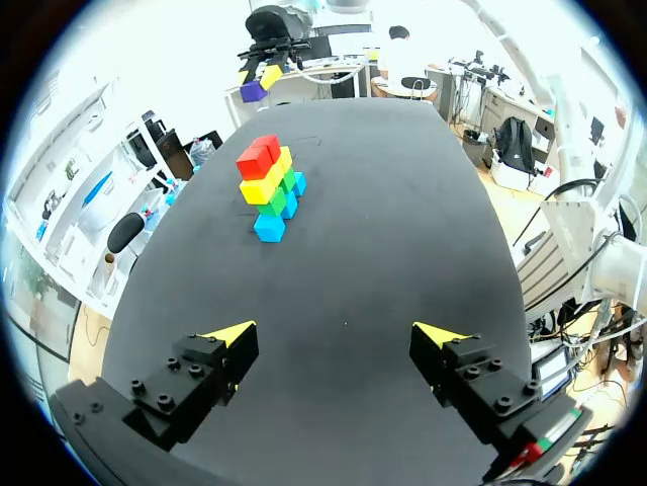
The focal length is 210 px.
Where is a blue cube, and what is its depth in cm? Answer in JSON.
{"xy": [268, 227], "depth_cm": 27.0}
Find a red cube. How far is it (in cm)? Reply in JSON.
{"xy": [255, 161], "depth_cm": 21.5}
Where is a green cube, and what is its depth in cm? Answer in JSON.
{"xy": [275, 207], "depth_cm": 26.8}
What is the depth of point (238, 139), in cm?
56.1
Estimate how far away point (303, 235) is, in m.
0.294
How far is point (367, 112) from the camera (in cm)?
55.0
